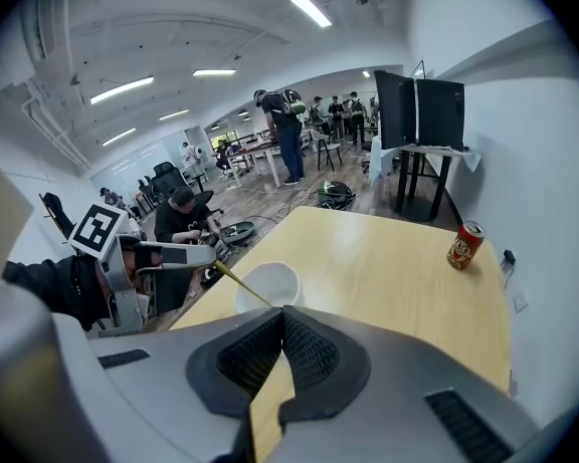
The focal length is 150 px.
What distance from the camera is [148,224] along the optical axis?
330.0cm

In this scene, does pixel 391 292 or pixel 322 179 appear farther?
pixel 322 179

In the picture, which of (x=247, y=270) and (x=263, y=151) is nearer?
(x=247, y=270)

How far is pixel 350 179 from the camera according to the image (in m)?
2.31

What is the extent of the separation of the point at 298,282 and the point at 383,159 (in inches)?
54.86

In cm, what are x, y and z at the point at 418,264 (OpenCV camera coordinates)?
(27.1, 7.0, 26.3)

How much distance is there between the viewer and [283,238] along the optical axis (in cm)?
43.4

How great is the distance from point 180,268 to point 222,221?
225.1 cm

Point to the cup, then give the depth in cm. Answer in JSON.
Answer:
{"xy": [265, 277], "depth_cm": 24.5}

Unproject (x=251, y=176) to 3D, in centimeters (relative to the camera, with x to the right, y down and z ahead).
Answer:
(-98.9, -146.3, 380.3)

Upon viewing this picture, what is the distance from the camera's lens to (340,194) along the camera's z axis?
1688mm

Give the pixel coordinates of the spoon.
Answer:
[238, 284]

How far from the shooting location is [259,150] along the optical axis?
7.631ft

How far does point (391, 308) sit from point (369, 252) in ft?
0.44

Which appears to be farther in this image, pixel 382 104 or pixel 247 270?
pixel 382 104

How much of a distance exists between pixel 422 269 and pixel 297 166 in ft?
8.15

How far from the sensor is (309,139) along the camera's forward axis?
5210 millimetres

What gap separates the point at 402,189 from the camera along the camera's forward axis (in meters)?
1.27

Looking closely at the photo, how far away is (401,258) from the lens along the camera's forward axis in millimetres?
286
